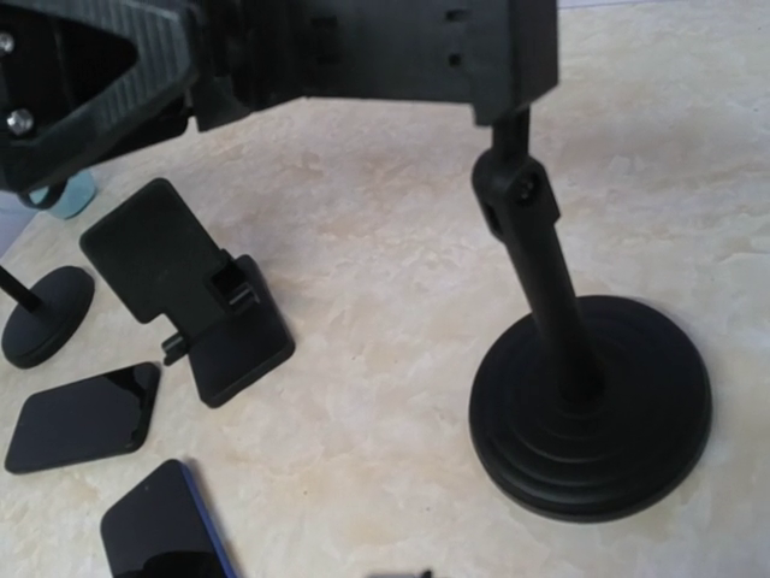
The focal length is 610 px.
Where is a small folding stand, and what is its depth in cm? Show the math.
Pixel: (150, 249)
Edges: (128, 200), (257, 379)
Size in the image = sqrt((257 - 128)^2 + (379 - 200)^2) = 221 px
True size ≈ 13.4 cm
Distance from the camera = focal length * true size / size in the image = 610 * 13.4 / 221 = 37.0 cm
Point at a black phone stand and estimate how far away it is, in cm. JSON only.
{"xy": [49, 313], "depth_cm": 52.4}
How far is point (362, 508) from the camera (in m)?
0.295
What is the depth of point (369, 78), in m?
0.133
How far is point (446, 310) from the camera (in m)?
0.352
